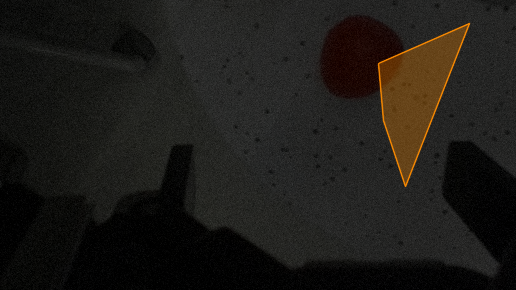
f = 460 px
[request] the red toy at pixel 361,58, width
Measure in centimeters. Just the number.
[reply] 4.2
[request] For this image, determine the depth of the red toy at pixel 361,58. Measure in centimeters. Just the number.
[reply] 24.5
